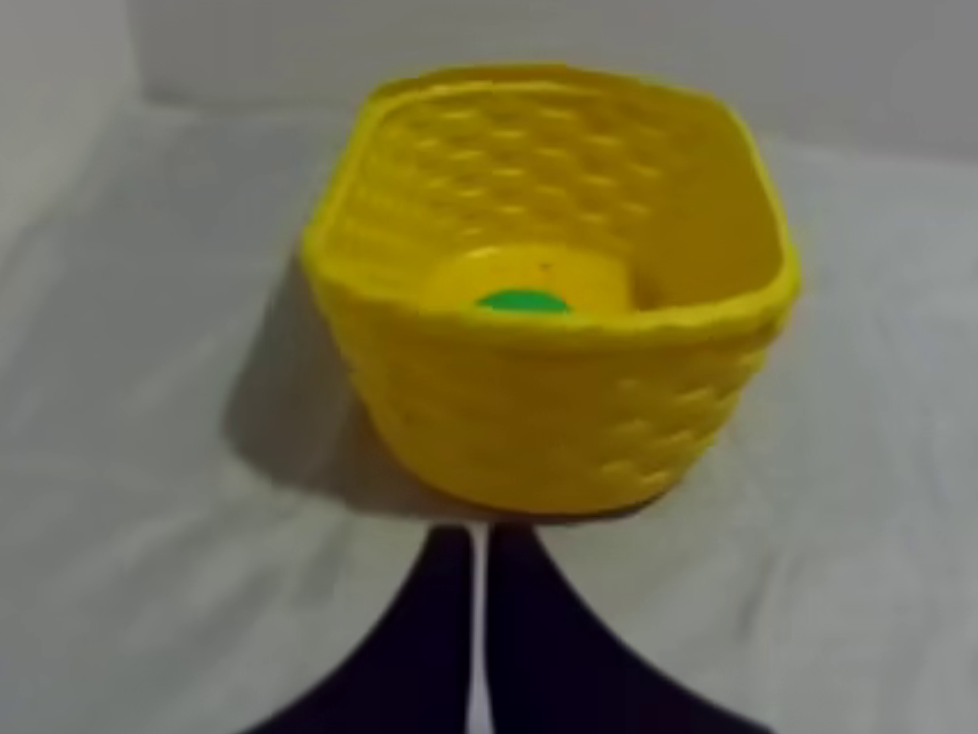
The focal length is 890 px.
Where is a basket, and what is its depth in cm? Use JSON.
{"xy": [553, 346], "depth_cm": 29.1}
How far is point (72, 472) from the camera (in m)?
0.39
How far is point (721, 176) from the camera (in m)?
0.43
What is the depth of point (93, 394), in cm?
43.2
